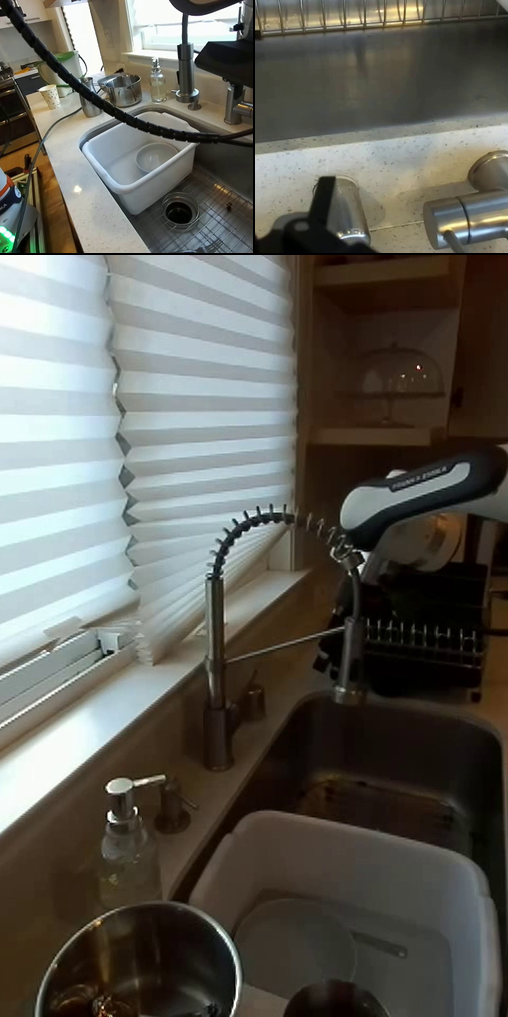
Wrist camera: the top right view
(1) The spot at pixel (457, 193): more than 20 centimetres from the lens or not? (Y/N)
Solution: Y
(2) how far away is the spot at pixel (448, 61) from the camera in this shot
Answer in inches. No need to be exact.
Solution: 18 inches
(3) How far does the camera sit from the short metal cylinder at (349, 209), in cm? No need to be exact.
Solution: 32 centimetres
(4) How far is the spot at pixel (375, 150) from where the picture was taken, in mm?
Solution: 340 millimetres
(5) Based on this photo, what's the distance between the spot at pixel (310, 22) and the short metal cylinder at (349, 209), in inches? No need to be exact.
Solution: 11 inches
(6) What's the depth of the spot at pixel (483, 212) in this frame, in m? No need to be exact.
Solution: 0.32 metres
